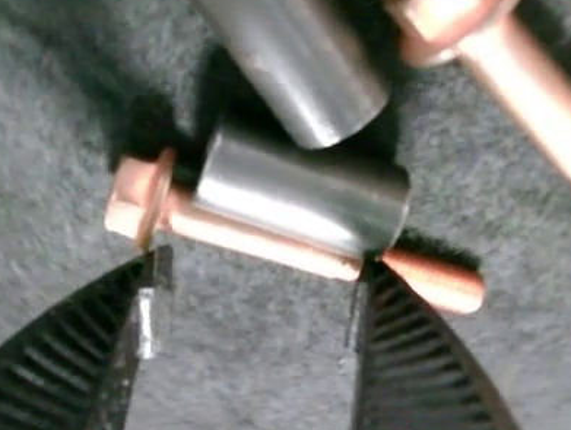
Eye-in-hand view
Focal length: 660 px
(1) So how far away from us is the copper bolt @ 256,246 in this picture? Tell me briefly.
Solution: Around 13.1 cm.
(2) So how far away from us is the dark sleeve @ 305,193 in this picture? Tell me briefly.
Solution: Around 11.8 cm.
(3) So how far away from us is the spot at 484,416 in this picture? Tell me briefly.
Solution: Around 9.3 cm.
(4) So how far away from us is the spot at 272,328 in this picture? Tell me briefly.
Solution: Around 15.6 cm.
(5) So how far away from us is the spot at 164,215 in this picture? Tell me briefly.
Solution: Around 12.5 cm.
